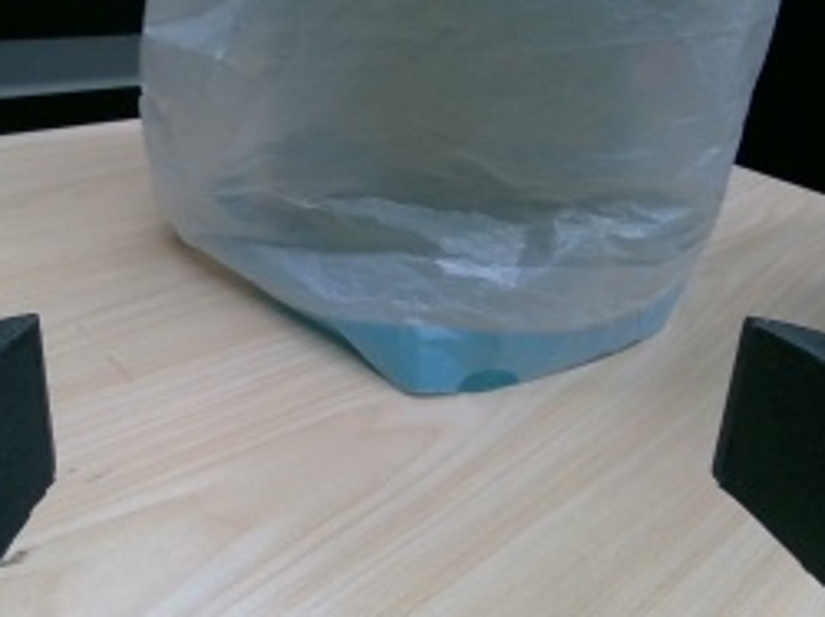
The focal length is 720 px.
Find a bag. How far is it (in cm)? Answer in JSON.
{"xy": [447, 113], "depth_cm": 24.5}
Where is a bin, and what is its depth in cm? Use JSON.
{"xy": [480, 361], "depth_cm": 27.7}
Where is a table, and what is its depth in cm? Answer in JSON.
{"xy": [282, 506], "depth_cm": 22.2}
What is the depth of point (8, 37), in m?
1.949
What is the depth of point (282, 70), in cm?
25.4
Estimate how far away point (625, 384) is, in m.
0.294
